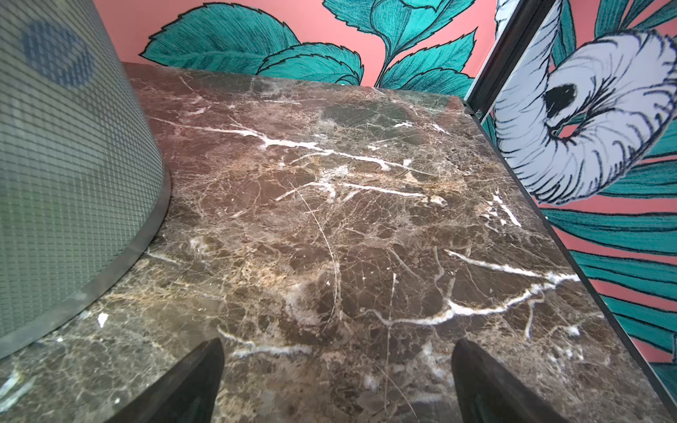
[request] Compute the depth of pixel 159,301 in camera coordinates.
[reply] Close to 157 millimeters.
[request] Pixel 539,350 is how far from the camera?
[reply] 166 millimeters, roughly.
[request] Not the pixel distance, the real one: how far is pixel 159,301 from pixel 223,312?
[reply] ~43 millimeters
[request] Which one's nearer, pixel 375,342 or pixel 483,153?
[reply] It looks like pixel 375,342 is nearer.
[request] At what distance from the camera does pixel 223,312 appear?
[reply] Roughly 157 millimeters.
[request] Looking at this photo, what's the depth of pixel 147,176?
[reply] I'd say 172 millimeters.
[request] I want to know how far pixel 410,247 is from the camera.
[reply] Depth: 203 millimeters.
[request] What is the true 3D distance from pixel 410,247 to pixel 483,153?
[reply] About 183 millimeters apart.
